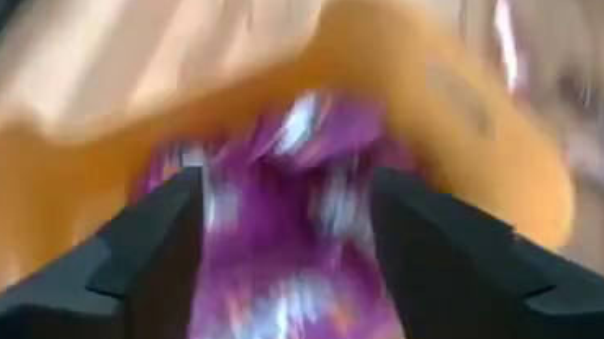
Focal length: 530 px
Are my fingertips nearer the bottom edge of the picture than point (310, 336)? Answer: no
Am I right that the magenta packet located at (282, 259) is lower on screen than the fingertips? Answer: yes
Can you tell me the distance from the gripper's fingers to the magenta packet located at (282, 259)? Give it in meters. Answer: 0.111
